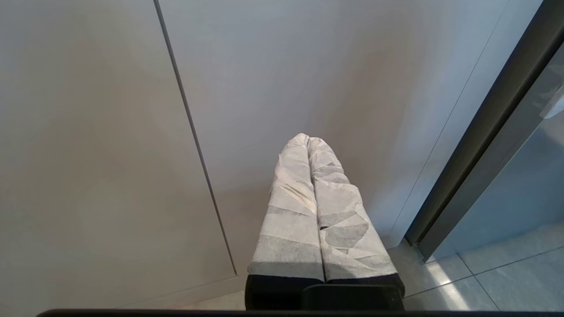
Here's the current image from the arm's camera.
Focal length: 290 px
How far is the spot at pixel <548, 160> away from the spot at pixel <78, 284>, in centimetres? From the spot at pixel <548, 160> to the spot at pixel <78, 284> it is 101.9 centimetres.
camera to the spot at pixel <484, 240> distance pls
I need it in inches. The z-distance from the camera to the spot at pixel <484, 240> is 35.3 inches.
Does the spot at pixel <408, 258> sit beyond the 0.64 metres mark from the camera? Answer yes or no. yes
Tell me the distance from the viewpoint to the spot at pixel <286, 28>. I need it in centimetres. The distance between the lens and the spot at pixel <286, 28> is 34.4 centimetres.
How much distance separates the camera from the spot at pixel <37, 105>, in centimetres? In camera coordinates, the spot at pixel <37, 105> has a depth of 32.7 centimetres.
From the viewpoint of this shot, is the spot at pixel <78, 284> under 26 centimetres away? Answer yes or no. no
